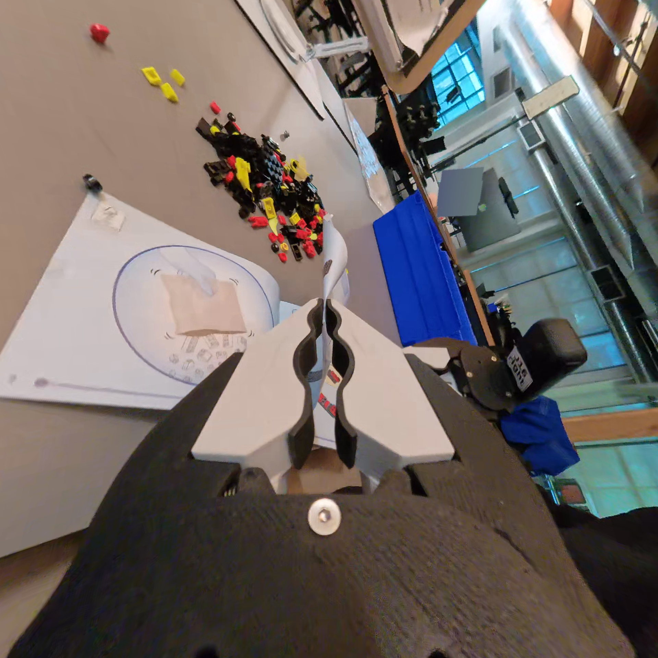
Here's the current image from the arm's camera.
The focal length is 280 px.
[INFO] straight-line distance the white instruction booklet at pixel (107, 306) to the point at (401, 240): 48.3 cm
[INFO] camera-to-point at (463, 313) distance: 61.8 cm
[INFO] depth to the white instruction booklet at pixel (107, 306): 12.3 cm
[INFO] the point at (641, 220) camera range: 352.5 cm
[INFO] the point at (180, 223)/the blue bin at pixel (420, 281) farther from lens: The blue bin at pixel (420, 281)
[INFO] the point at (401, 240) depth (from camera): 51.6 cm
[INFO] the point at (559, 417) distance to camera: 216.4 cm
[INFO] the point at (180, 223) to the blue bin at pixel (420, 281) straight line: 39.7 cm
